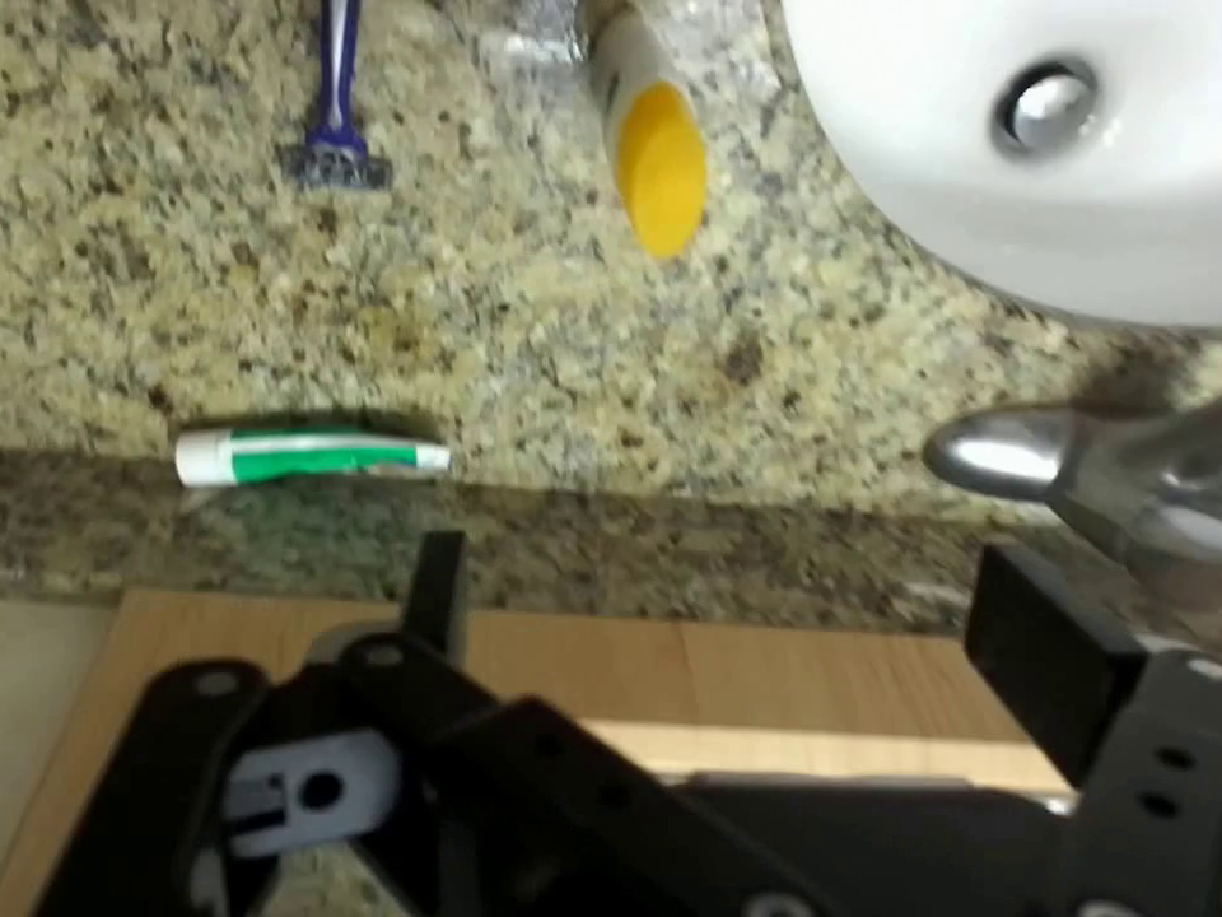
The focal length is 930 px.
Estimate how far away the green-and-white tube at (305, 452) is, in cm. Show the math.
Physical span ≈ 11.6 cm
Edge pixels: (174, 460), (445, 444)
Span in the image = √((445 − 174)² + (460 − 444)²) = 271 px
Distance from the camera = focal length × physical span ÷ span in the image = 930 × 11.6 ÷ 271 = 39.8 cm
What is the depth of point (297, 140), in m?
0.341
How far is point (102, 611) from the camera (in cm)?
37.0
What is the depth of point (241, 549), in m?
0.389
